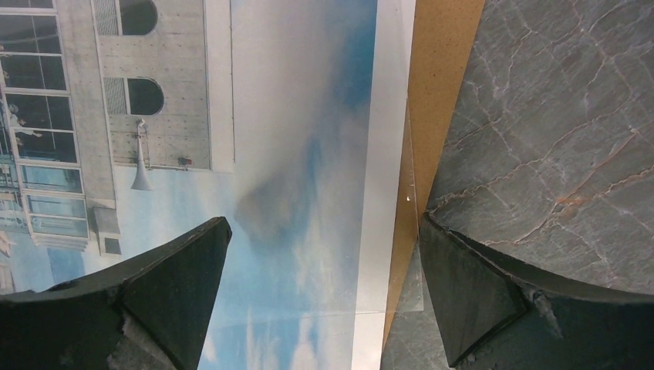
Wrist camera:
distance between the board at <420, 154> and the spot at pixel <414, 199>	2.0 centimetres.
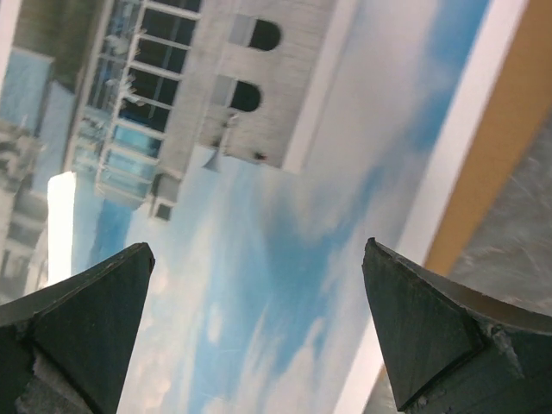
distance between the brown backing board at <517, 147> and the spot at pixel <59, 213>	26.7 centimetres.
